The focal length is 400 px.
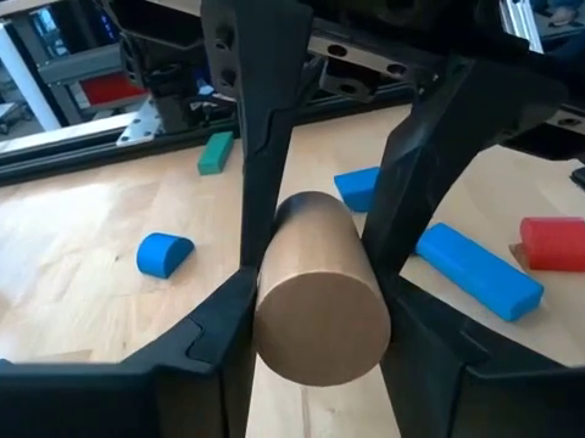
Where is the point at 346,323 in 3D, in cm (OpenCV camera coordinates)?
(1.1, 2.2, 8.2)

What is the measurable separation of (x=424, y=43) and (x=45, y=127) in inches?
104.01

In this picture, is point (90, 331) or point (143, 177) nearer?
point (90, 331)

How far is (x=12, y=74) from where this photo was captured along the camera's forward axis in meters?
2.062

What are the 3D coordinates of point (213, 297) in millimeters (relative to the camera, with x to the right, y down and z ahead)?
(-17, 17, 86)

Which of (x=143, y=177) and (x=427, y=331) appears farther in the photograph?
(x=143, y=177)

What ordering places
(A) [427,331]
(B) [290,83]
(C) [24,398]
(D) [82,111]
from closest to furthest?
(C) [24,398]
(A) [427,331]
(B) [290,83]
(D) [82,111]

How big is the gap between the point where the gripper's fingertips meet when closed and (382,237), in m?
0.025

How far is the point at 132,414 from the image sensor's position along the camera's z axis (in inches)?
1.39

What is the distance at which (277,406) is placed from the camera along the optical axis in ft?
0.667

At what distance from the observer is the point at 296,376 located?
3.37 inches

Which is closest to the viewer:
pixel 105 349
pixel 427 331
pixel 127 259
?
pixel 427 331

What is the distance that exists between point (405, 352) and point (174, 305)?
0.735ft

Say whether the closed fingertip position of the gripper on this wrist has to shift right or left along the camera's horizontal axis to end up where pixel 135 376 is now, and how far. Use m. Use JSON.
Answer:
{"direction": "left", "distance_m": 0.020}

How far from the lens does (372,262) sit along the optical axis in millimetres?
115

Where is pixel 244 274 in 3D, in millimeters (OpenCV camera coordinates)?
(-12, 14, 100)

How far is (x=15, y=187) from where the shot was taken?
1.622ft

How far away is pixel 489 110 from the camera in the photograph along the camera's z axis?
10.6 centimetres

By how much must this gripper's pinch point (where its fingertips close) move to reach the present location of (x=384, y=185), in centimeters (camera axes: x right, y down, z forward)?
(2.4, -3.1, 2.1)

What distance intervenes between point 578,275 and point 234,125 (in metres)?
0.364

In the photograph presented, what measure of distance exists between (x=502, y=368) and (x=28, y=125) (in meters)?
4.423

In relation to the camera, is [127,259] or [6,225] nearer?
[127,259]

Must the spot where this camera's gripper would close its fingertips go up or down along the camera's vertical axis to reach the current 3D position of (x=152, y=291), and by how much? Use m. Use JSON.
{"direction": "down", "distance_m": 0.034}

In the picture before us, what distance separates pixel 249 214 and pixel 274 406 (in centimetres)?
13.8

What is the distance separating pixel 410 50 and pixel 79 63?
231.8 cm

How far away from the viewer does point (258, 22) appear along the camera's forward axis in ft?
0.324

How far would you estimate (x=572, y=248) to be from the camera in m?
0.235
